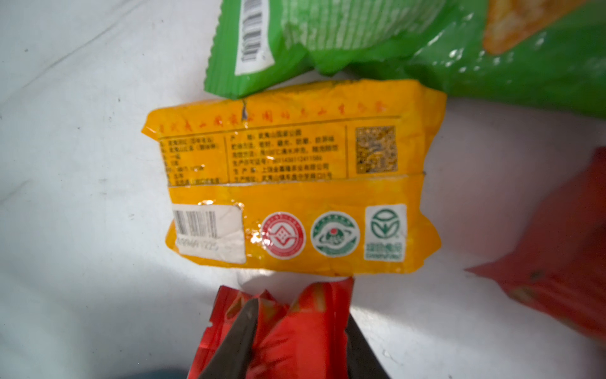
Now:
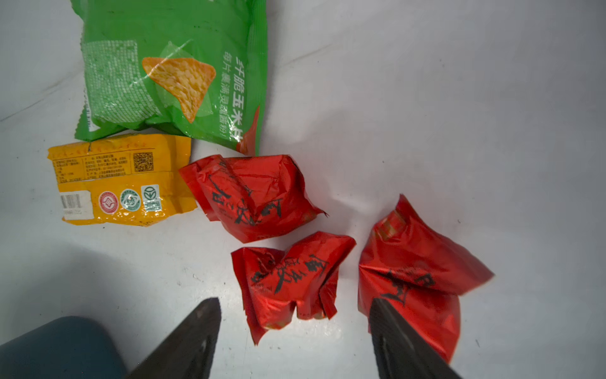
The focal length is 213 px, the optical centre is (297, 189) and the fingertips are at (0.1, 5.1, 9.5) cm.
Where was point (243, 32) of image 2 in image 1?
out of view
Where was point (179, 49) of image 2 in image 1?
out of view
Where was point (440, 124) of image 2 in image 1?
out of view
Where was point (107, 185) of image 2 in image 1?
[284, 199]
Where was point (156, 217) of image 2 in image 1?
[385, 272]
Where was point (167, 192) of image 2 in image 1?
[416, 221]
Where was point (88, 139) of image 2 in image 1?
[232, 94]
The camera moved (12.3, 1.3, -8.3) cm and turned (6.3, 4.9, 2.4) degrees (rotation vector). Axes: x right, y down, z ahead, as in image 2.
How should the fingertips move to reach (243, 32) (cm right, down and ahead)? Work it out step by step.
Match in image 1: out of view, so can't triangulate
Depth by eye ≈ 13.3 cm
Right of the camera ≈ -3.4 cm
Down from the camera ≈ -9.2 cm
From the fingertips = (right, down, depth) − fingertips = (-3.4, -9.2, 13.3) − (0.1, 5.1, 9.5) = (-3.5, -14.3, 3.8) cm
Is that point where the fingertips would close? no
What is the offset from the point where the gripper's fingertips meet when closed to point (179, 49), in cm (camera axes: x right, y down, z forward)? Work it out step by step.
Match in image 1: out of view, so can't triangulate
Depth by eye ≈ 12.3 cm
Right of the camera ≈ -6.9 cm
Down from the camera ≈ -7.6 cm
From the fingertips = (right, down, depth) − fingertips = (-6.9, -7.6, 12.3) − (0.1, 5.1, 9.5) = (-7.0, -12.7, 2.8) cm
Is that point where the fingertips would close? no
